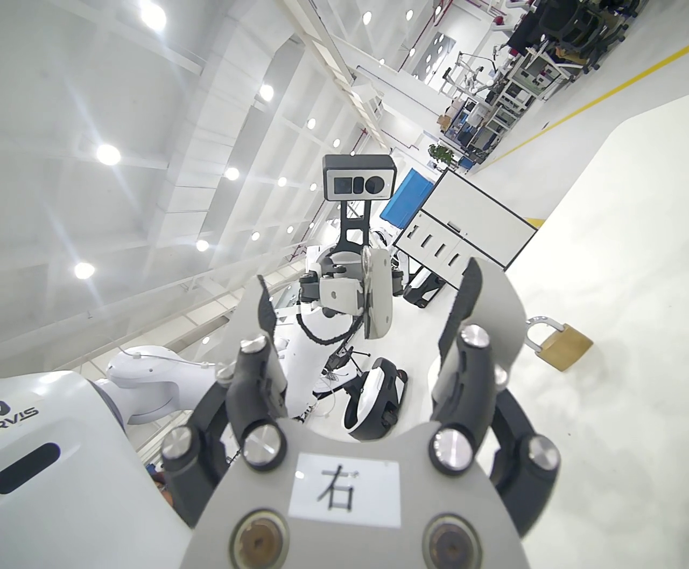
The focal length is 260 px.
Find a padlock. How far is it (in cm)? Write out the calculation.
Pixel: (563, 348)
Edge pixels: (542, 359), (565, 324)
Size in the image = √((565 - 542)² + (359 - 324)²) = 42 px
Physical size ≈ 4.2 cm
Distance from the camera = focal length × physical size / size in the image = 260 × 4.2 / 42 = 26.0 cm
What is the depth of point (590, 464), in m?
0.176
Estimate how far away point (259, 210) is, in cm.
513.3
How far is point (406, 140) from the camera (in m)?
6.304
